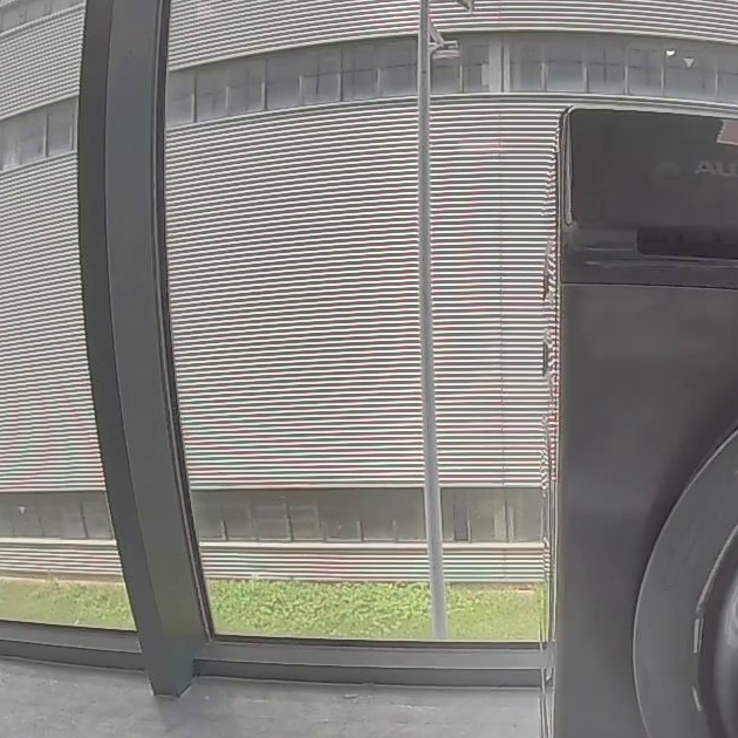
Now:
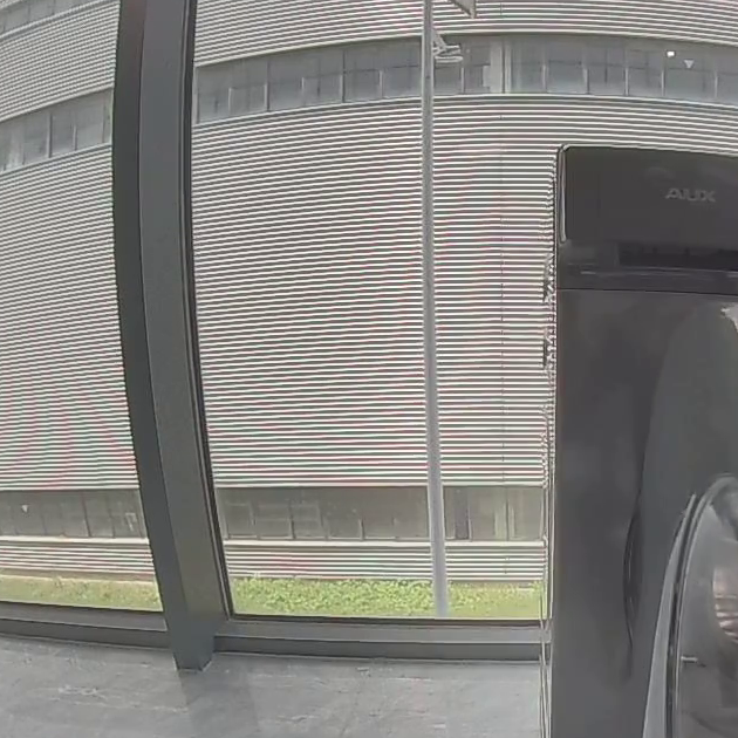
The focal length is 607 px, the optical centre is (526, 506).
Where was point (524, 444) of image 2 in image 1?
[524, 445]
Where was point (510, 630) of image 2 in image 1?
[508, 654]
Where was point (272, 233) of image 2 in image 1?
[253, 228]
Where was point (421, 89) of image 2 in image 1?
[417, 88]
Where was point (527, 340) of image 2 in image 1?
[528, 341]
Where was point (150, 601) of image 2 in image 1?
[127, 618]
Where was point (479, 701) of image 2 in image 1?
[474, 732]
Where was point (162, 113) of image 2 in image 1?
[131, 110]
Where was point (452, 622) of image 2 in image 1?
[446, 644]
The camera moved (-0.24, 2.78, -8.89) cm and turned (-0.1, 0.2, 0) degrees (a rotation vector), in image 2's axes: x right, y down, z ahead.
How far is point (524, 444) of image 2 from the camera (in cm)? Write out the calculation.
Match in image 1: (524, 445)
Lens distortion: small
Corrected for the turn = (524, 445) rotated by (0.1, -0.2, 0) degrees = (522, 444)
Shift in x = 522 - 524 = -2 px, too small to triangulate
Depth by eye ≈ 120.0 cm
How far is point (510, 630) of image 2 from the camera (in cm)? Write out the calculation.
Match in image 1: (508, 654)
Lens distortion: small
Corrected for the turn = (508, 654) rotated by (0.1, -0.2, 0) degrees = (506, 653)
Shift in y = 653 - 630 = 23 px
Pixels from centre = 653 - 506 = 147 px
Depth = (focal length · move down - pixels from centre · move ahead) / shift = (607 · 2.78 - 147 · (-8.89)) / 23 = (1687.46 - (-1306.83)) / 23 = 2994.29 / 23 = 130.2 cm
